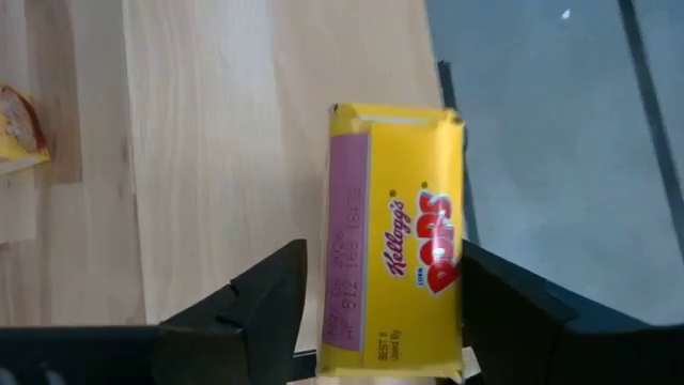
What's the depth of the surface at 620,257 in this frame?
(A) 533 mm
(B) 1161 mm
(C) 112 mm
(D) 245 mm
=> (B)
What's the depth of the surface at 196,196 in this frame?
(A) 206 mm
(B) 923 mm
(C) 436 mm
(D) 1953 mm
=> (A)
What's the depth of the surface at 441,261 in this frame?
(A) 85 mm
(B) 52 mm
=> (A)
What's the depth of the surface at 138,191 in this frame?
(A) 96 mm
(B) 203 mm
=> (B)
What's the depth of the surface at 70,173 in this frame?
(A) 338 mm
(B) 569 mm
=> (A)
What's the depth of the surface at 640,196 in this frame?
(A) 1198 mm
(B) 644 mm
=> (A)
